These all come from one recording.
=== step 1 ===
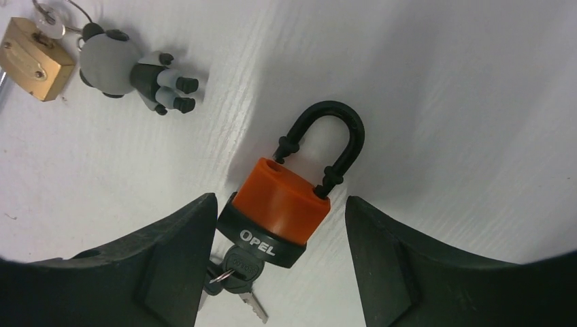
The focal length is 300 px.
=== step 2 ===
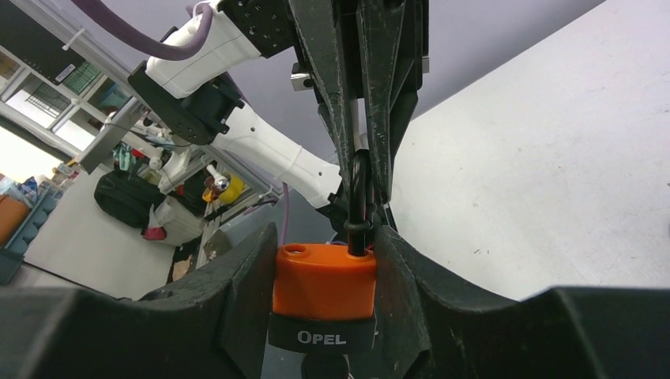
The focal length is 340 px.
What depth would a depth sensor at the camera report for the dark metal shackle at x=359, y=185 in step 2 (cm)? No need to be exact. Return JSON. {"value_cm": 14}
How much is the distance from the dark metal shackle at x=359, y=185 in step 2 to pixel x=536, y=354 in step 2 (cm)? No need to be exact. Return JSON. {"value_cm": 11}
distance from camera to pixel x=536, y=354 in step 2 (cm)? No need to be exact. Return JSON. {"value_cm": 4}
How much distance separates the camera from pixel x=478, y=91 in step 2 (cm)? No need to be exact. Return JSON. {"value_cm": 70}
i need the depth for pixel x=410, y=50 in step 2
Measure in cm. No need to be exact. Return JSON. {"value_cm": 17}
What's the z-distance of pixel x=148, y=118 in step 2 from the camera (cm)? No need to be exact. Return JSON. {"value_cm": 94}
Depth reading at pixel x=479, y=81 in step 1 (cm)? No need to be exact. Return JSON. {"value_cm": 12}
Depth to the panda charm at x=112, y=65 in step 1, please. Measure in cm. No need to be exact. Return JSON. {"value_cm": 13}
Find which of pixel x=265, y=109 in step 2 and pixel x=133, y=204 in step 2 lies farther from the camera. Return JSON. {"value": "pixel x=133, y=204 in step 2"}
